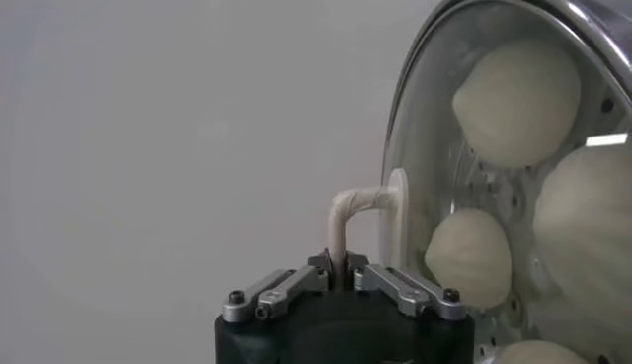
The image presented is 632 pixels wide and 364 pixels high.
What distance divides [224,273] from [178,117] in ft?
0.758

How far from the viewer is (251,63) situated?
474mm

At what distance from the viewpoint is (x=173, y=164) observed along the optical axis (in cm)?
45.7

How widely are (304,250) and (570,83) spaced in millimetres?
357

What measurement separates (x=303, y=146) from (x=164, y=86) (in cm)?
21.8

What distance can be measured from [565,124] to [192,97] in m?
0.439

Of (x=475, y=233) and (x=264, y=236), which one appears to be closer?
(x=475, y=233)

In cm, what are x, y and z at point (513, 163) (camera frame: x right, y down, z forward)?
(12.3, -1.2, 20.1)

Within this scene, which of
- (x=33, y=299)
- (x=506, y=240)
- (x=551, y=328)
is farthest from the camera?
(x=33, y=299)

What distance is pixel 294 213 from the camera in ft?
1.532

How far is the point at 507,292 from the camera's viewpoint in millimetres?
240

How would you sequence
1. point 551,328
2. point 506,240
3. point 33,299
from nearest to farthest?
point 551,328
point 506,240
point 33,299

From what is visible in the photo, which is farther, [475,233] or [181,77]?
[181,77]

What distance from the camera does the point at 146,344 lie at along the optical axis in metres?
0.443

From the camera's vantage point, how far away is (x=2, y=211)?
43.9 centimetres

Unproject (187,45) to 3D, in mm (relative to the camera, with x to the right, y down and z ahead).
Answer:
(-190, -201, 471)

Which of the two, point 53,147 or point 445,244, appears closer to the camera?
point 445,244

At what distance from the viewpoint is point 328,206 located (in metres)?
0.470

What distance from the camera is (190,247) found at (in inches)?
17.83

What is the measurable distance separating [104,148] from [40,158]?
0.086m

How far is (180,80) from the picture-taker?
1.530 feet

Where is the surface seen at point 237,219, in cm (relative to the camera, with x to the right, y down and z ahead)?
(-11.4, 5.0, 46.1)

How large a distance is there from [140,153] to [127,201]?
0.223ft
